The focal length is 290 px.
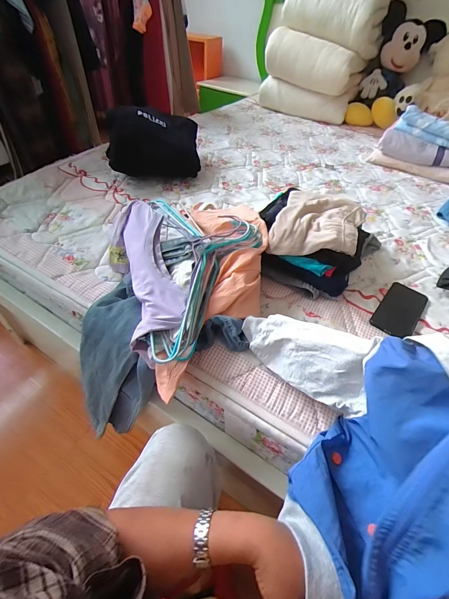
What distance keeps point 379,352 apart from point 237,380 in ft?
0.718

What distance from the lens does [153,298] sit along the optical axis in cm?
49.3

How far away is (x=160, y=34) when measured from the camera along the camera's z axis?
117.4 cm

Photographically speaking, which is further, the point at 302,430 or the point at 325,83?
the point at 325,83

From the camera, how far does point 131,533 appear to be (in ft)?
1.050

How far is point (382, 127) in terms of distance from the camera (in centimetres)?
142.1

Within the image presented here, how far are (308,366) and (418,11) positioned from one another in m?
1.909

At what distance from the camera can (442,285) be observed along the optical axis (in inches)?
25.69

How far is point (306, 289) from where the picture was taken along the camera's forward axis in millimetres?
608

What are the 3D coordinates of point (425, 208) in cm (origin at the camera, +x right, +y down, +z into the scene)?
(63.9, -29.1, 93.4)

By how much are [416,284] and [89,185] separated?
2.808ft

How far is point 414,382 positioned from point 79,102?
123.7 cm

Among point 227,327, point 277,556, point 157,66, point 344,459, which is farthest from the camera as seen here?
point 157,66

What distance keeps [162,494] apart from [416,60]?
6.371 ft

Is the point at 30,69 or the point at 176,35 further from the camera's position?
the point at 176,35

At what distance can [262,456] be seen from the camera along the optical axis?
50.7 centimetres

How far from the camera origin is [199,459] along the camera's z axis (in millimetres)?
436

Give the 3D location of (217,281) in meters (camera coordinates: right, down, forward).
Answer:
(-0.014, -0.033, 0.553)

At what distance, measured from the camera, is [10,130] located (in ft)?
2.772

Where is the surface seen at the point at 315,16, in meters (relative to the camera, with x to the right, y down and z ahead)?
(0.385, -1.190, 1.235)

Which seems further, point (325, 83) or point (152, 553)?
point (325, 83)

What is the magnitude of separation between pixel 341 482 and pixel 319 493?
0.063 meters

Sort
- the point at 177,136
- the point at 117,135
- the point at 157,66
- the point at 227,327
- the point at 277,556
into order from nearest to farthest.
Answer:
the point at 277,556
the point at 227,327
the point at 117,135
the point at 177,136
the point at 157,66
